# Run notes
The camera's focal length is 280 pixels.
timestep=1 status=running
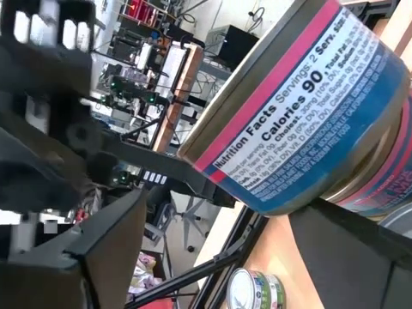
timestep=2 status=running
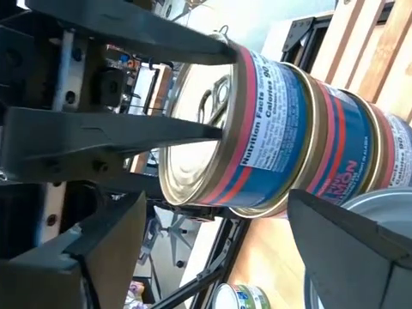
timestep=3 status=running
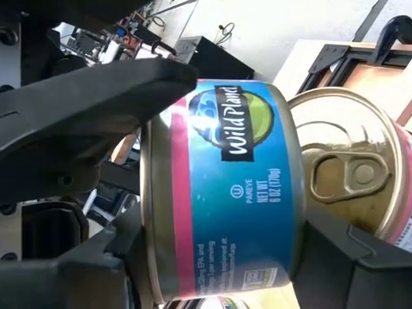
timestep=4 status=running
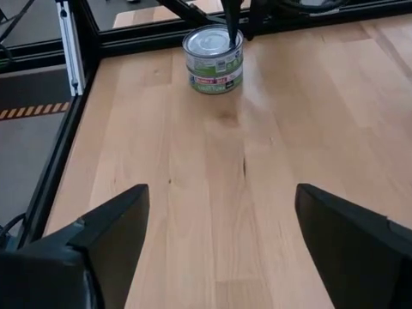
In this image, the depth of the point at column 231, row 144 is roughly 36.3 centimeters.
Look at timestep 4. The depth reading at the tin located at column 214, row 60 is 38.2 centimeters.
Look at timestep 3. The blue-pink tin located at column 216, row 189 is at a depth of 7.5 centimeters.
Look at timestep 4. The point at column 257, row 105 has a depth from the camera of 40.2 centimeters.
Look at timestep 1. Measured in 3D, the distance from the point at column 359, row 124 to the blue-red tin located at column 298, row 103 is 2.0 centimeters.
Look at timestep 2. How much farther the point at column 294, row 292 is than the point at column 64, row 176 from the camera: 32.3 centimeters.
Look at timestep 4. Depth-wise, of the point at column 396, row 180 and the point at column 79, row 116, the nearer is the point at column 396, row 180.
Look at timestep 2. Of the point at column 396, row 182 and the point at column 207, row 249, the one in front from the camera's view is the point at column 396, row 182.
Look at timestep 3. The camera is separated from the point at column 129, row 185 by 49.3 centimeters.
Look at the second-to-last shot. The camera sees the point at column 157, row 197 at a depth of 7.4 centimeters.
